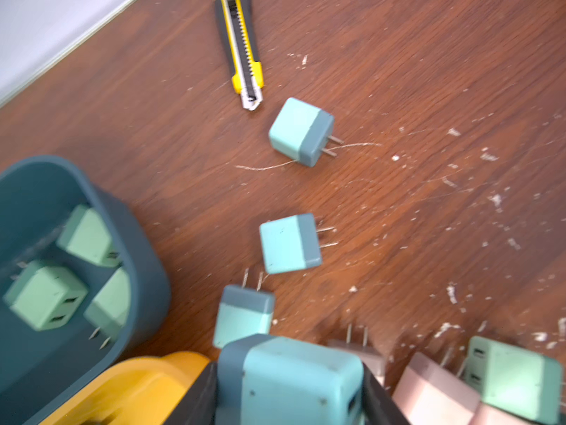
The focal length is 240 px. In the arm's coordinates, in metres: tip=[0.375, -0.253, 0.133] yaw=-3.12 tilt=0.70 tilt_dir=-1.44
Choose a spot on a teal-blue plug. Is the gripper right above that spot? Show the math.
Teal-blue plug: pixel (292, 379)
Going straight down, the gripper lands at: (283, 366)
Error right in the image ≈ 0.006 m
Error up in the image ≈ 0.007 m, ignoring height (the point only appears below the landing spot because of the viewpoint)
Image right, in the arm's axes = (cos(yaw), sin(yaw)) = (cos(-3.12), sin(-3.12)) = (-1.000, -0.022)
Image up, in the arm's axes = (-sin(yaw), cos(yaw)) = (0.022, -1.000)
Move = error right · image right + error up · image up = 0.006 · (-1.000, -0.022) + 0.007 · (0.022, -1.000) = (-0.006, -0.007) m
Target = tip + move = (0.375, -0.253) + (-0.006, -0.007) = (0.369, -0.260) m
Distance to move = √((-0.006)² + (-0.007)²) = 0.009 m
Lined up (within 0.02 m)? 0.009 < 0.02, so yes
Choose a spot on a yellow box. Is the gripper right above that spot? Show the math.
Yellow box: pixel (148, 383)
Going straight down, the gripper lands at: (283, 366)
Error right in the image ≈ -0.127 m
Error up in the image ≈ -0.044 m
Image right, in the arm's axes = (cos(yaw), sin(yaw)) = (cos(-3.12), sin(-3.12)) = (-1.000, -0.022)
Image up, in the arm's axes = (-sin(yaw), cos(yaw)) = (0.022, -1.000)
Move = error right · image right + error up · image up = -0.127 · (-1.000, -0.022) + (-0.044) · (0.022, -1.000) = (0.126, 0.047) m
Target = tip + move = (0.375, -0.253) + (0.126, 0.047) = (0.501, -0.206) m
Distance to move = √(0.126² + 0.047²) = 0.134 m
Lined up (within 0.02 m)? 0.134 ≥ 0.02, so no
